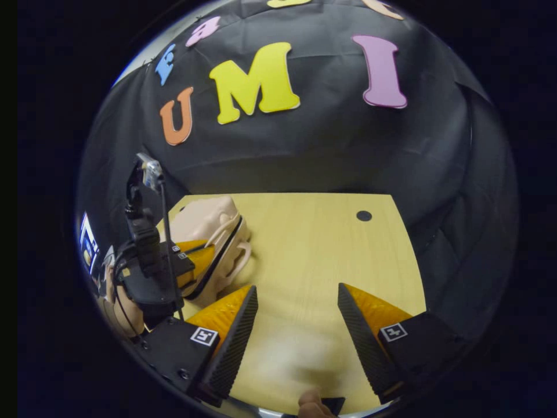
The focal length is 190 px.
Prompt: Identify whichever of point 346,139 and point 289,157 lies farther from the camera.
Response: point 289,157

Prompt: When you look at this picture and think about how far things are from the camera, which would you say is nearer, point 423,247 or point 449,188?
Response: point 449,188

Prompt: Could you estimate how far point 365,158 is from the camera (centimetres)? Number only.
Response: 63

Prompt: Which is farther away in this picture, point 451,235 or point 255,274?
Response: point 451,235

